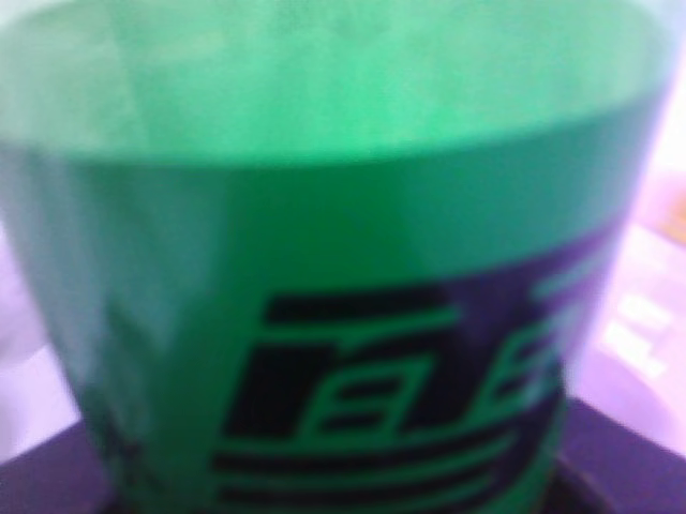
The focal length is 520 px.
Looking through the camera, pixel [552, 441] is about 6.8 cm away.
The depth of pixel [576, 416] is 7.5 cm.
The distance from the camera to pixel [63, 478] is 6.2 cm.
